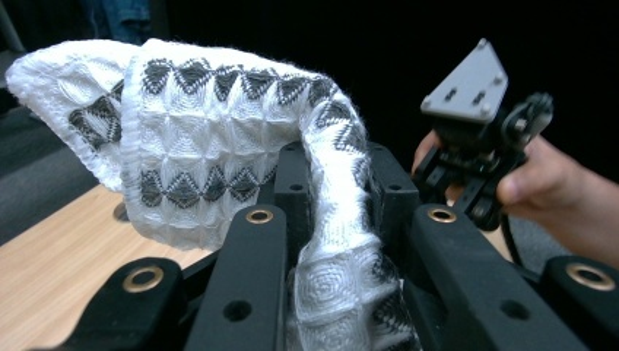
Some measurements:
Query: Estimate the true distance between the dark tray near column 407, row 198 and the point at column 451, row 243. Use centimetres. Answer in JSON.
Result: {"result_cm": null}
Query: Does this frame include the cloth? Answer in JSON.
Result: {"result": true}
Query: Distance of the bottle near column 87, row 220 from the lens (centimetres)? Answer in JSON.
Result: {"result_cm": null}
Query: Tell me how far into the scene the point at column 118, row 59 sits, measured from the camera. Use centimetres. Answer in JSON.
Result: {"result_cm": 10.5}
